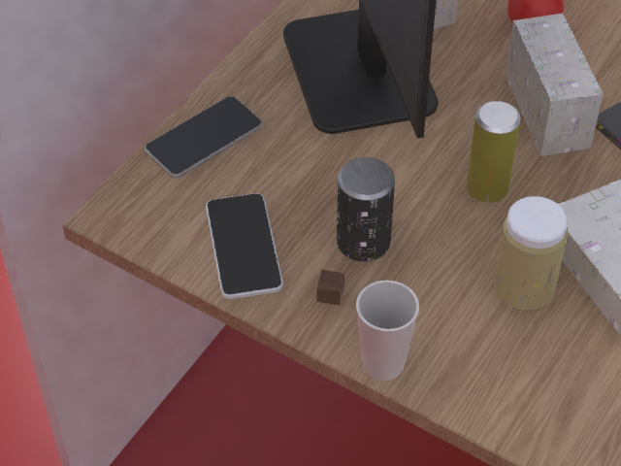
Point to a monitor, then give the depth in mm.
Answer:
[358, 67], 1836 mm

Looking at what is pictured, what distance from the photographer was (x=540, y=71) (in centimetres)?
170.2

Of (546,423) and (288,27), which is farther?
(288,27)

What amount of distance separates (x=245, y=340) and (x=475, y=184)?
94.7cm

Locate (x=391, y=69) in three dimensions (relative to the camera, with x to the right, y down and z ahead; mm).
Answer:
(98, -198, 1641)

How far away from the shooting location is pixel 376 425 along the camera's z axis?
2408mm

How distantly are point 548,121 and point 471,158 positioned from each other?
0.387ft

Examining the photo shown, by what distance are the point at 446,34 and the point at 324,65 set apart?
0.610ft

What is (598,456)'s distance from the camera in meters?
1.466

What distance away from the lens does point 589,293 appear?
1.600 metres

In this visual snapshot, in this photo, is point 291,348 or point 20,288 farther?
point 20,288

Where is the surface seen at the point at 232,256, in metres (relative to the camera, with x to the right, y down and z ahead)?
(-0.094, 0.029, 1.631)

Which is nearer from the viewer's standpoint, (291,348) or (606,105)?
(291,348)

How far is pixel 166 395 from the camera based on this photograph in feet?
8.025

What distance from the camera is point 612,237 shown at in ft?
5.217

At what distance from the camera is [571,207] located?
1620mm

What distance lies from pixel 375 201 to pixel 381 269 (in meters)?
0.115

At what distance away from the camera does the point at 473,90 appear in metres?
1.821

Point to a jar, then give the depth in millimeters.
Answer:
(531, 252), 1503 millimeters
